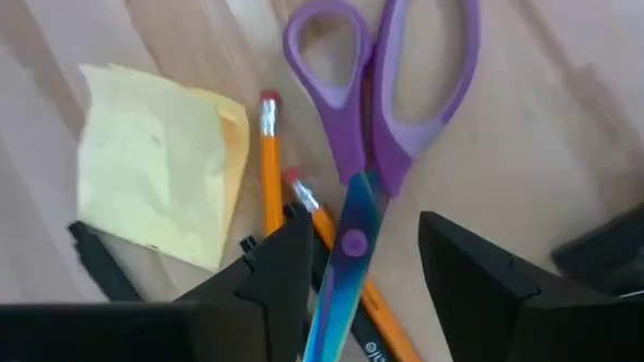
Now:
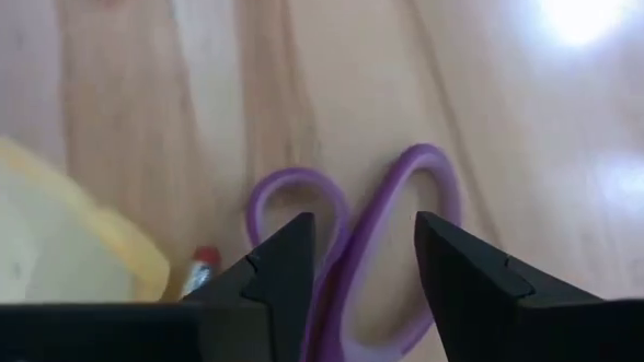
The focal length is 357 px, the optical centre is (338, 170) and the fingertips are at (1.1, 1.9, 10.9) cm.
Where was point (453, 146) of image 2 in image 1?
out of view
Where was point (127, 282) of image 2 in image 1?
[223, 128]
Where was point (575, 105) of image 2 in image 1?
out of view
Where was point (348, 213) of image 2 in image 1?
[368, 22]
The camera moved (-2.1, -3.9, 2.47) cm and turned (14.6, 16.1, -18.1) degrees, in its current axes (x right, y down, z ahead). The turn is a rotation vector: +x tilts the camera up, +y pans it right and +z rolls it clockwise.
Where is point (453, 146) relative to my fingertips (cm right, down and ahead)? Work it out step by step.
Same point in image 1: out of view, so can't triangulate
Depth ≈ 14.6 cm
Right of the camera = (x - centre x) * depth / focal length = (453 - 338) * 14.6 / 357 = 4.7 cm
Down from the camera = (y - centre y) * depth / focal length = (146 - 170) * 14.6 / 357 = -1.0 cm
Offset = (right, down, depth) - fingertips = (4.7, -1.0, 14.6) - (1.1, 1.9, 10.9) = (3.6, -2.9, 3.7) cm
Is that point where the fingertips would close? no
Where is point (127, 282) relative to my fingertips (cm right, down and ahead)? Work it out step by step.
Same point in image 1: (223, 128)
Lens distortion: small
Corrected for the turn = (223, 128) rotated by (-14.6, -16.1, 18.1) degrees = (109, 164)
Disparity in y = 164 - 282 = -118 px
Pixels from centre = 164 - 170 = -6 px
Depth = (focal length * move down - pixels from centre * move ahead) / disparity = (357 * (-3.9) - (-6) * 2.47) / (-118) = (-1392.3 - (-14.82)) / (-118) = -1377.48 / (-118) = 11.7 cm
Right of the camera = (x - centre x) * depth / focal length = (127 - 338) * 11.7 / 357 = -6.9 cm
Down from the camera = (y - centre y) * depth / focal length = (282 - 170) * 11.7 / 357 = 3.7 cm
Offset = (right, down, depth) - fingertips = (-6.9, 3.7, 11.7) - (1.1, 1.9, 10.9) = (-8.0, 1.8, 0.8) cm
Is that point where the fingertips would close? no
